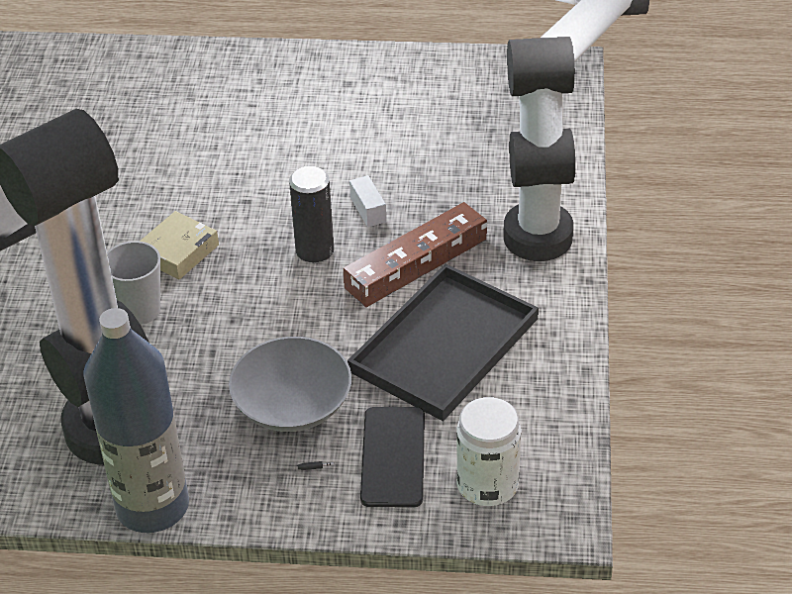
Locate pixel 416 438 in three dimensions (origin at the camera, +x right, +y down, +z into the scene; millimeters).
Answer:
(25, 172, 1982)

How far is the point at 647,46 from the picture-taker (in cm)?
396.0

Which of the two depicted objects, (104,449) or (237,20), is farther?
(237,20)

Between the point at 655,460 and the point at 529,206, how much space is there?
3.295 feet

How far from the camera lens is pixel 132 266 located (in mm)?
2148

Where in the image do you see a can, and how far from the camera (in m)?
(312,214), 2.155 m

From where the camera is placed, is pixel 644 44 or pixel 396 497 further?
pixel 644 44

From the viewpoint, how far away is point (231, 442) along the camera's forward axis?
78.59 inches

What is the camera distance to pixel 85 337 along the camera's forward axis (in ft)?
6.070

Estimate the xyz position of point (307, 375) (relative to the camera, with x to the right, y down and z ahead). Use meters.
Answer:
(-0.112, 0.100, 2.060)

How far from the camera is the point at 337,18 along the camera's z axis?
4.077 m

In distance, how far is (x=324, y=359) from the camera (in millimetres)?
2052

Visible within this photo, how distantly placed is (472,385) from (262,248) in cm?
38.8

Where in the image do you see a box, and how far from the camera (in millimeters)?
[367, 201], 2259 millimeters

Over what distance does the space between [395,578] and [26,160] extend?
1399 millimetres

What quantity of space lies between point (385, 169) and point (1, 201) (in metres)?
0.715

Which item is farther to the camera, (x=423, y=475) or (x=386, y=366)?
(x=386, y=366)

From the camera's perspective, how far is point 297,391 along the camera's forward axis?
6.719 ft

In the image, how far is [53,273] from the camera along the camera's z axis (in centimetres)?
178.9
